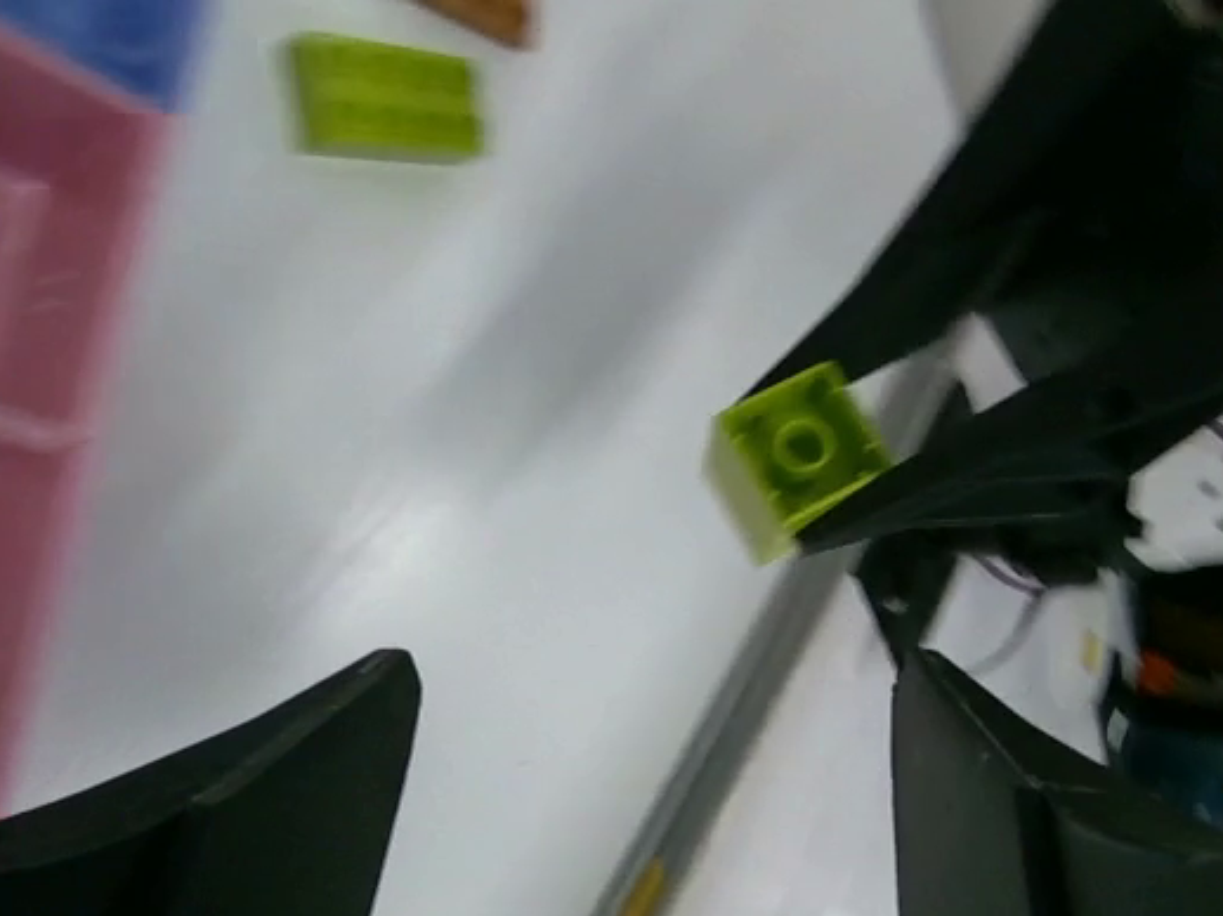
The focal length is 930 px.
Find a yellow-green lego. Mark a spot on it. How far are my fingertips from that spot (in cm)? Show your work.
Where the fingertips would meet: at (616, 679), depth ≈ 14.9 cm
Yellow-green lego: at (792, 449), depth ≈ 22.4 cm
Ahead = object depth - fingertip depth = 22.4 - 14.9 = 7.5 cm
Right of the fingertips ≈ 3.9 cm
Down from the fingertips ≈ -4.7 cm
Distance = √(ahead² + right² + down²) = √(7.5² + 3.9² + (-4.7)²) = 9.7 cm
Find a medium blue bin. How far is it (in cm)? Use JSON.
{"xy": [131, 41], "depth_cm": 22.2}
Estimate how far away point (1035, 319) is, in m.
0.236
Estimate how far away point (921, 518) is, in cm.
22.7
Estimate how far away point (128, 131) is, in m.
0.199
